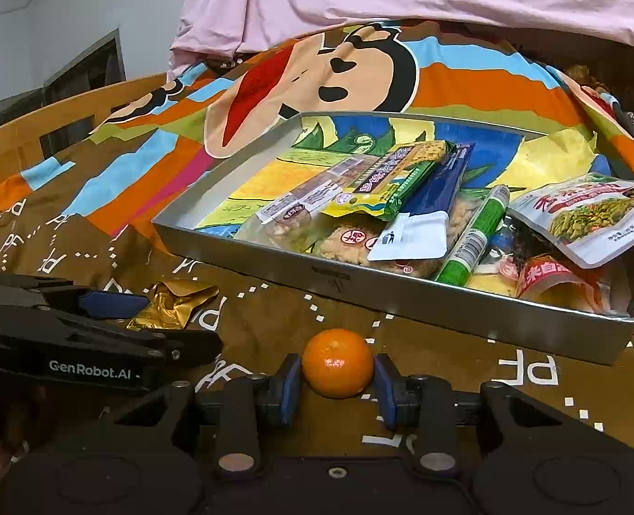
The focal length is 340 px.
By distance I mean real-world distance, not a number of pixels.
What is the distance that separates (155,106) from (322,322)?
2.145 feet

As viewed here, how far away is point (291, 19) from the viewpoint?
0.647 meters

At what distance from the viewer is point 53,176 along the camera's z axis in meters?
0.390

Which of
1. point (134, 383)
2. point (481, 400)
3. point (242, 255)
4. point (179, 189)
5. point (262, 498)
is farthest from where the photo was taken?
point (179, 189)

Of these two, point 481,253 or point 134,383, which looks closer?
point 134,383

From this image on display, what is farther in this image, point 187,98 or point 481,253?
point 187,98

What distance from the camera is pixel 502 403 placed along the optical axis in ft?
0.235

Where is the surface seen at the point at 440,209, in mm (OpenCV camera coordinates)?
(75, -30, 198)

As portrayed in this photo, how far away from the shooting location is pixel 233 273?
0.246 meters

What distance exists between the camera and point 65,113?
0.507 metres

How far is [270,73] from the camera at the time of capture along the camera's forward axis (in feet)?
1.581

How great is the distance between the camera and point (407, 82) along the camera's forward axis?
1.373ft

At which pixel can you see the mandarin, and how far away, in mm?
[337, 362], 129 mm

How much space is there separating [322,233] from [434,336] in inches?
3.99

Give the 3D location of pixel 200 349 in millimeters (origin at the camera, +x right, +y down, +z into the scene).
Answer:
(-61, 47, 168)

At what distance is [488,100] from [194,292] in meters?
0.391

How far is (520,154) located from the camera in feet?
0.960

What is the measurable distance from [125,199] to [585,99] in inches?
21.74
